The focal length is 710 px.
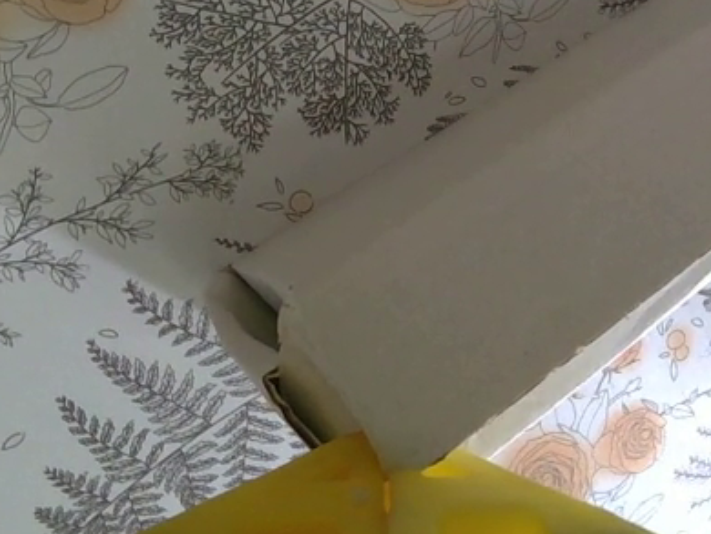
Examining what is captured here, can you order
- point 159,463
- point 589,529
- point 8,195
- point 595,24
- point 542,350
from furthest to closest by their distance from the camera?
point 595,24 > point 159,463 > point 8,195 > point 542,350 > point 589,529

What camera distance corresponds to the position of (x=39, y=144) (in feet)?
0.638

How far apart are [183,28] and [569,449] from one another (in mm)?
200

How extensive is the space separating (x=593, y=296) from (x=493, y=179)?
0.85 inches

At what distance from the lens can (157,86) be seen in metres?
0.202

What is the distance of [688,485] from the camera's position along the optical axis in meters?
0.290

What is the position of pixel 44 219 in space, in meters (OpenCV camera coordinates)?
(-0.086, -0.013, 0.198)

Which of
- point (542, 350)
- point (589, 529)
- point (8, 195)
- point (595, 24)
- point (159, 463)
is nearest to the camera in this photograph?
point (589, 529)

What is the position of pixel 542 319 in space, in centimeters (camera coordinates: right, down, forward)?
(2.4, 0.7, 9.0)

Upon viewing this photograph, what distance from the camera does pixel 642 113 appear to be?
0.102 meters

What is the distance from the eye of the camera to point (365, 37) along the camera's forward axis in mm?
218

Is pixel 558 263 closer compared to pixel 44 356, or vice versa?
pixel 558 263

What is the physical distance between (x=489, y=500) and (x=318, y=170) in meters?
0.158

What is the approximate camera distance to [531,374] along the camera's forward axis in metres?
0.087

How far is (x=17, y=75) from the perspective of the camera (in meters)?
0.190

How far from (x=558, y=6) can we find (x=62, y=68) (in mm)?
161

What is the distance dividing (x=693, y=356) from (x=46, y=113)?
248 millimetres

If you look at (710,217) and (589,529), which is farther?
(710,217)

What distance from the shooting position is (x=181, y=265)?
21.2 cm

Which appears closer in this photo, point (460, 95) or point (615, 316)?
point (615, 316)

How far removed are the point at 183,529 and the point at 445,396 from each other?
0.109 ft

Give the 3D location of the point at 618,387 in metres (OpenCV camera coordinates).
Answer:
(0.100, 0.045, 0.271)

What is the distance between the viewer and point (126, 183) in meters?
0.203
